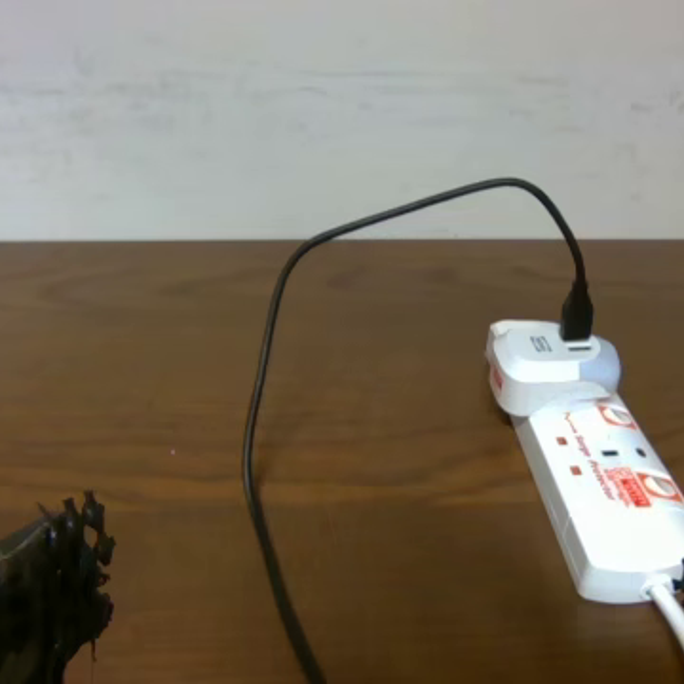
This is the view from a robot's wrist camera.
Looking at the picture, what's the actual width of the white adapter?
6.3 centimetres
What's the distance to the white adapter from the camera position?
28.4 centimetres
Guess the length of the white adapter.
15.2 centimetres
